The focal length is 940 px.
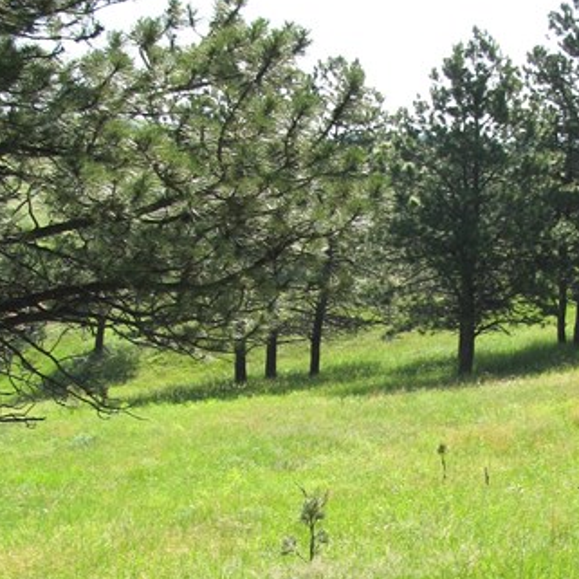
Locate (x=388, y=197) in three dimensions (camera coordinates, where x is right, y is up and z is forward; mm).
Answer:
(638, 584, 6045)

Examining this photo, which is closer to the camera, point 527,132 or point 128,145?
point 128,145

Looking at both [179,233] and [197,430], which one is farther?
[197,430]

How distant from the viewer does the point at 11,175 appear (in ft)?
17.9

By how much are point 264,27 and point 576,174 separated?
33.2m

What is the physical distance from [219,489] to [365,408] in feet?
35.7

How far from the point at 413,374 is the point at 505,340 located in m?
7.05

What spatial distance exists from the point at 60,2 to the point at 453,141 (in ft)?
97.8

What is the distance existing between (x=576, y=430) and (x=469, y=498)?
544cm

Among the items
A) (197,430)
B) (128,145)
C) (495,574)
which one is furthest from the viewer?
(197,430)

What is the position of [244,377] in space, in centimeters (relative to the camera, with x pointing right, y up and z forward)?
(-190, -380, 4052)

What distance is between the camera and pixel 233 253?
551cm

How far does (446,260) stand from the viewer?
3430 centimetres

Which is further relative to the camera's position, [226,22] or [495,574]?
[495,574]

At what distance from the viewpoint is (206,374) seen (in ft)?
146

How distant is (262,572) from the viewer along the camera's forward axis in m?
9.50

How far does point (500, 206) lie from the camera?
33.7 metres

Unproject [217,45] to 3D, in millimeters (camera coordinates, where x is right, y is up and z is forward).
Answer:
(-397, 1377, 5591)

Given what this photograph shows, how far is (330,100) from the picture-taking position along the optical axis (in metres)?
5.76

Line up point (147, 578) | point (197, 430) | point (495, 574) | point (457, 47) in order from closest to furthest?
point (495, 574) < point (147, 578) < point (197, 430) < point (457, 47)

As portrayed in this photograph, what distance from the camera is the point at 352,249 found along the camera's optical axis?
5948mm

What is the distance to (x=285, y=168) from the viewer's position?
5.66 m

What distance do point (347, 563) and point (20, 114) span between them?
19.6ft
